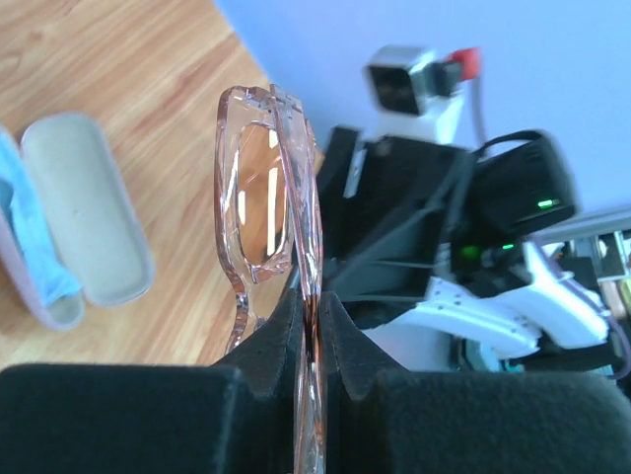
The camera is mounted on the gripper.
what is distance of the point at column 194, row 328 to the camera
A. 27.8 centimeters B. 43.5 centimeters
B. 43.5 centimeters
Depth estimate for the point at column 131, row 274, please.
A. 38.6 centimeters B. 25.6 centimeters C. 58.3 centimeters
A. 38.6 centimeters
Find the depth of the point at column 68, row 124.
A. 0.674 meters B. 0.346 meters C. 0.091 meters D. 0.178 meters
B. 0.346 meters
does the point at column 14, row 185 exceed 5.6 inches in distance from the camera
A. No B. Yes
B. Yes
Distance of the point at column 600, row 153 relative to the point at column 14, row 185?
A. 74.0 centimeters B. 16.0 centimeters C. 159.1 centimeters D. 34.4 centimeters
A. 74.0 centimeters
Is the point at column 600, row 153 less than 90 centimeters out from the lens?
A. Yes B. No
A. Yes
